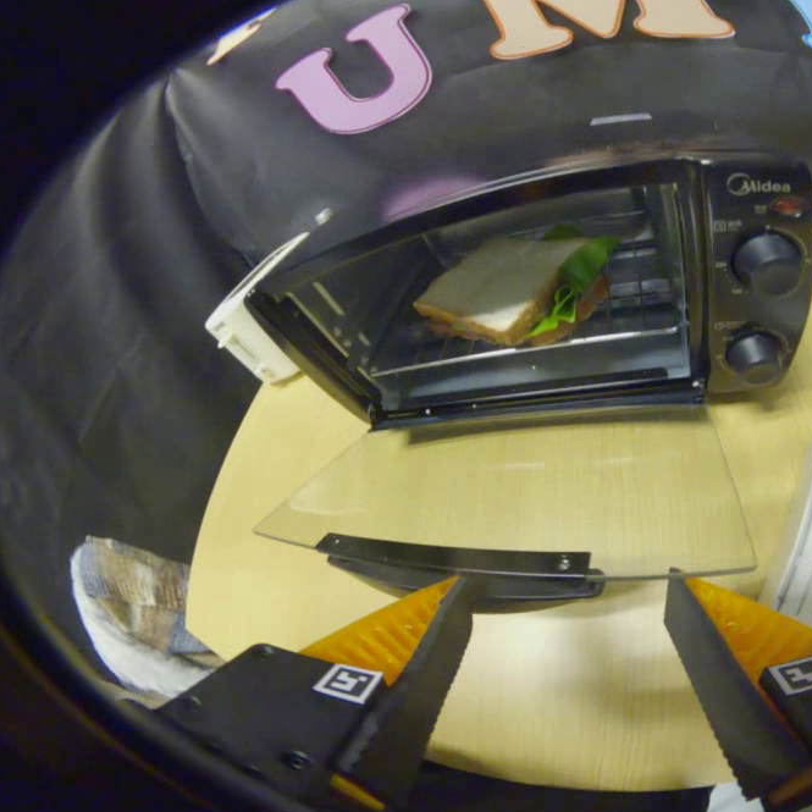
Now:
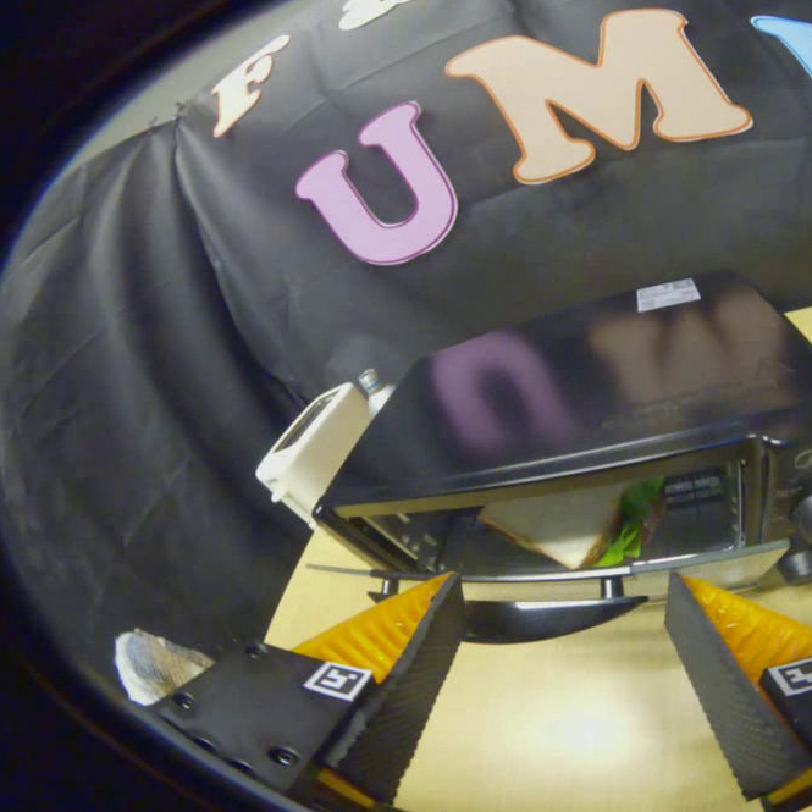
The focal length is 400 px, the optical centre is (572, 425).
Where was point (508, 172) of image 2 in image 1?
[486, 51]
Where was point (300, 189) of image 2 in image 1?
[280, 83]
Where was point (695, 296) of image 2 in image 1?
[647, 117]
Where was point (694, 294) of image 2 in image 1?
[646, 117]
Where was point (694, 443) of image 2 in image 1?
[622, 161]
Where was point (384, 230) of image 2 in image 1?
[356, 104]
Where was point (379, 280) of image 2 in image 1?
[346, 151]
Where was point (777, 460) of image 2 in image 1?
[709, 185]
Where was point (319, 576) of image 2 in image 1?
[259, 431]
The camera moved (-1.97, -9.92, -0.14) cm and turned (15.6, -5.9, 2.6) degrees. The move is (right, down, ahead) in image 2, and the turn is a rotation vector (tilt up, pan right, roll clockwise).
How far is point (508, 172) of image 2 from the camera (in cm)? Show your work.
Match in image 1: (486, 51)
Lens distortion: too large to triangulate
Depth by eye ~ 45.2 cm
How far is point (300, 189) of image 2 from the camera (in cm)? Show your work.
Match in image 1: (280, 83)
Lens distortion: too large to triangulate
Depth by eye ~ 45.2 cm
